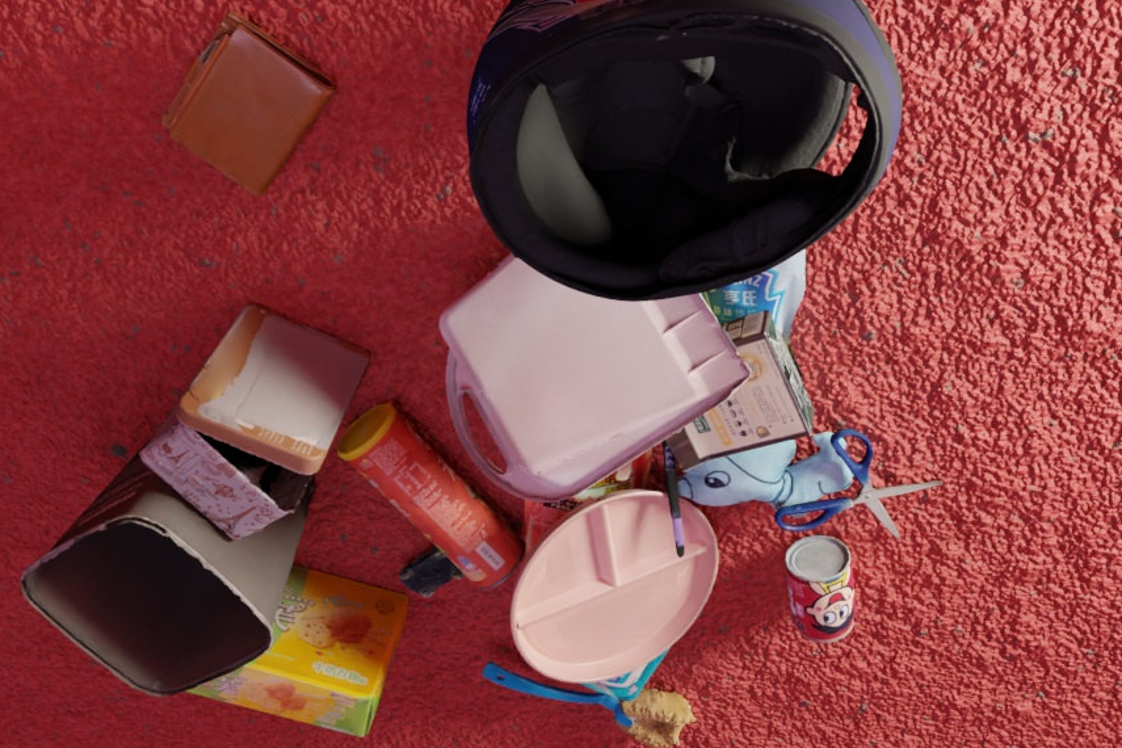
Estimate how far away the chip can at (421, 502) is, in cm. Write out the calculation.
Edges: (356, 419), (510, 574)
Real size across the line of sight ≈ 22.3 cm
Size in pixels = √((510 − 356)² + (574 − 419)²) = 218 px
Focal length ≈ 1200 px
Depth = focal length × real size ÷ size in pixels = 1200 × 22.3 ÷ 218 = 122.8 cm
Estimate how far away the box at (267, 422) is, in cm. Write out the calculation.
Edges: (333, 336), (203, 516)
Real size across the line of sight ≈ 20.5 cm
Size in pixels = √((333 − 203)² + (516 − 336)²) = 222 px
Depth = focal length × real size ÷ size in pixels = 1200 × 20.5 ÷ 222 = 110.8 cm
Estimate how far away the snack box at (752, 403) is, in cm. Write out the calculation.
Edges: (667, 443), (812, 402)
Real size across the line of sight ≈ 13.3 cm
Size in pixels = √((812 − 667)² + (443 − 402)²) = 151 px
Depth = focal length × real size ÷ size in pixels = 1200 × 13.3 ÷ 151 = 105.7 cm
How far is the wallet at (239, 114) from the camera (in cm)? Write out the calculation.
Edges: (285, 47), (205, 162)
Real size across the line of sight ≈ 11.9 cm
Size in pixels = √((285 − 205)² + (162 − 47)²) = 140 px
Depth = focal length × real size ÷ size in pixels = 1200 × 11.9 ÷ 140 = 102.0 cm
